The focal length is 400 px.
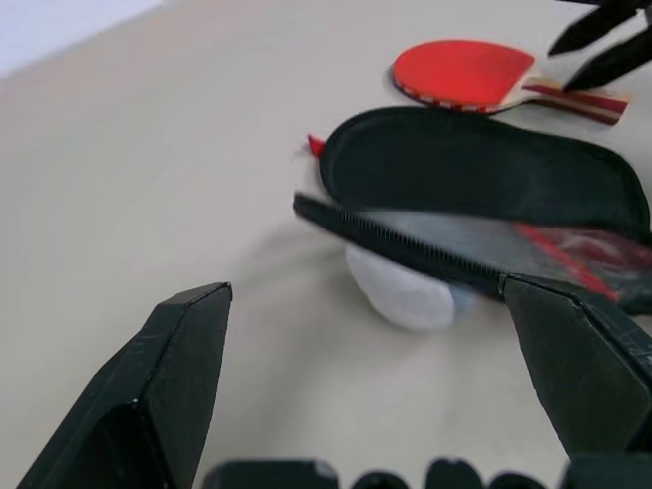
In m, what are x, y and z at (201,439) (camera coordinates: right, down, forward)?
(-0.025, 0.037, 0.077)

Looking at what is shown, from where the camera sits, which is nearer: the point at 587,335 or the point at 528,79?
the point at 587,335

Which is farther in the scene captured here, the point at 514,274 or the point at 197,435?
the point at 514,274

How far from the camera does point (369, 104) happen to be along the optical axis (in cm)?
38.6

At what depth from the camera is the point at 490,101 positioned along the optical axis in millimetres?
371

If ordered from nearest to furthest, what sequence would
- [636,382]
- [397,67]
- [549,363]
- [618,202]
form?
[636,382], [549,363], [618,202], [397,67]

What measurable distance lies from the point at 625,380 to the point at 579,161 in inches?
12.54

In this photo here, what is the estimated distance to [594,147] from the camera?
0.324m

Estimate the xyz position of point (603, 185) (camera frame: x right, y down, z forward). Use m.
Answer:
(0.215, -0.049, 0.307)

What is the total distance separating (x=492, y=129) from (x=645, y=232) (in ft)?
0.462

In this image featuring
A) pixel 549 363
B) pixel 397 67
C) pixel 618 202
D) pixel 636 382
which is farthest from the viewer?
pixel 397 67

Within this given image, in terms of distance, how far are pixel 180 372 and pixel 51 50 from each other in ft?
1.855

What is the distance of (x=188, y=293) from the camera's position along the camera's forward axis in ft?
0.295

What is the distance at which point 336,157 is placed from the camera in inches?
12.94

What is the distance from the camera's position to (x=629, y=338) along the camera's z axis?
6.5cm

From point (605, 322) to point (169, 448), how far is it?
0.077 m

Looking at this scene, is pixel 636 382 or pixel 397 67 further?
pixel 397 67

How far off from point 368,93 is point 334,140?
93 mm

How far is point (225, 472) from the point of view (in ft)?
0.164

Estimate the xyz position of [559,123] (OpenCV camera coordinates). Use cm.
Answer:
(21.6, -11.6, 36.6)

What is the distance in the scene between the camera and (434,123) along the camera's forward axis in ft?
1.166

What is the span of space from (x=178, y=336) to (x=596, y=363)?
73 mm

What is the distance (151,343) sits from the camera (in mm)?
67
